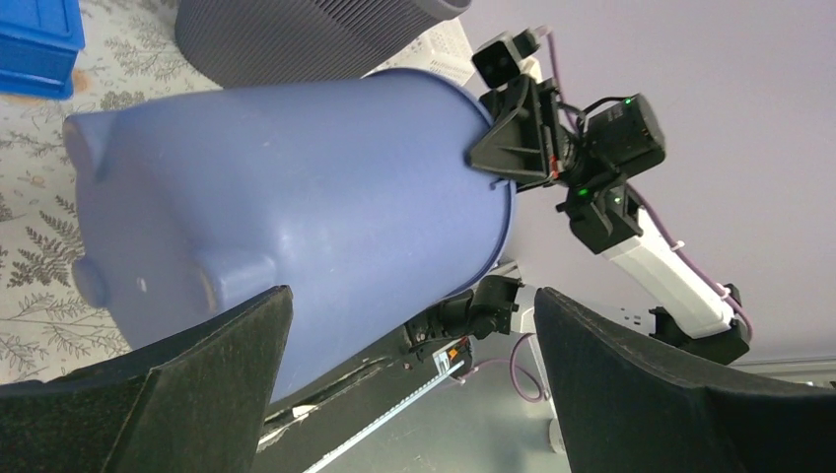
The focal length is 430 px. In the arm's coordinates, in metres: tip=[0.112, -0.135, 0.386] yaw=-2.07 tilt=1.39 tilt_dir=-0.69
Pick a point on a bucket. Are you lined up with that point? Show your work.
Bucket: at (297, 197)
Going straight down, the gripper lands at: (126, 380)
Gap right in the picture ≈ -0.011 m, after correcting for the viewing angle (in raw pixels, the point is right of the landing spot)
Gap up in the picture ≈ 0.064 m
Picture right, in the arm's axes = (cos(yaw), sin(yaw)) = (cos(-2.07), sin(-2.07)) = (-0.479, -0.878)
Picture up, in the arm's axes = (-sin(yaw), cos(yaw)) = (0.878, -0.479)
Move = gap right × picture right + gap up × picture up = -0.011 × (-0.479, -0.878) + 0.064 × (0.878, -0.479) = (0.061, -0.021) m
New position = tip + move = (0.112, -0.135) + (0.061, -0.021) = (0.173, -0.156) m
Length of the move = √(0.061² + (-0.021)²) = 0.065 m
Lined up (within 0.02 m)? 0.065 ≥ 0.02, so no
